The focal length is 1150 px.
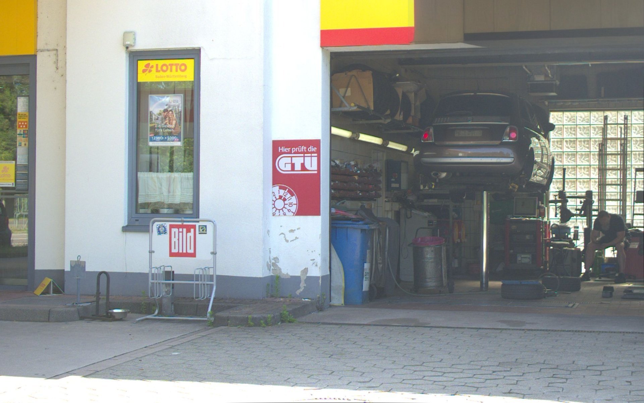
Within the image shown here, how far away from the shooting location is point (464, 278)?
1986cm

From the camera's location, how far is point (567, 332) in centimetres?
1168

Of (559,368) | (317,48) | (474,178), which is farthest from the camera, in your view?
(474,178)

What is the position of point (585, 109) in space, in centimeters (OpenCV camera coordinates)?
(495, -163, 2143)

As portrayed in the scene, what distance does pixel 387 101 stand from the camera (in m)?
15.1

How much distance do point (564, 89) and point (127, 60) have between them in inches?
355

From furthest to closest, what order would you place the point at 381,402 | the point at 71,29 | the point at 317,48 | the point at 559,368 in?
the point at 71,29 > the point at 317,48 > the point at 559,368 > the point at 381,402

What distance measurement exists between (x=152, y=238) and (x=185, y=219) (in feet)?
1.59

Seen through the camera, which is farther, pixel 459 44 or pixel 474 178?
pixel 474 178

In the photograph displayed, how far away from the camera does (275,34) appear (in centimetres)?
1359

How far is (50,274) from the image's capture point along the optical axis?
48.2 ft

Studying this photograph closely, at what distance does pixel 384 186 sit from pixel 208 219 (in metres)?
4.13

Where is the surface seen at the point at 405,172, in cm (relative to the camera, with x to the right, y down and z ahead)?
(138, -40, 1842)

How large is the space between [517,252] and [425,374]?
1144cm

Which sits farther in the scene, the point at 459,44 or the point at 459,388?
the point at 459,44

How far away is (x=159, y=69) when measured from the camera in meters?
14.0

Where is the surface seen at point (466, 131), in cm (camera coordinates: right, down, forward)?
(199, -89, 1564)

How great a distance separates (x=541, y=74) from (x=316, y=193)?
7.65 m

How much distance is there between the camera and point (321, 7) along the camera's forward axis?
1368 centimetres

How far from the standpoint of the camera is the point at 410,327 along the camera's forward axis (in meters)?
12.3

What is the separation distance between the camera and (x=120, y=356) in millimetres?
10262

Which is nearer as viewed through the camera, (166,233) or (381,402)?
(381,402)

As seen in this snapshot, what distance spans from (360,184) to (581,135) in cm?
730
